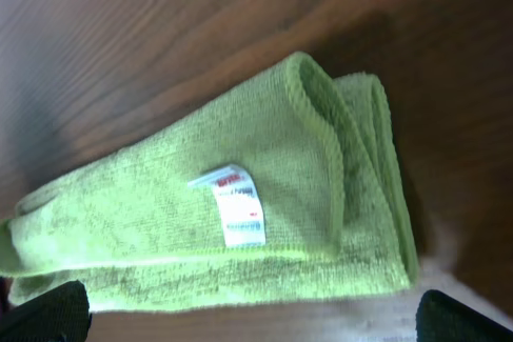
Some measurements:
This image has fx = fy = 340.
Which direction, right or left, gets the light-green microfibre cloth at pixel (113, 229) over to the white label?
right
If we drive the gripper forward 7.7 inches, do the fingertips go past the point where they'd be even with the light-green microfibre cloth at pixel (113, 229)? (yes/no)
yes
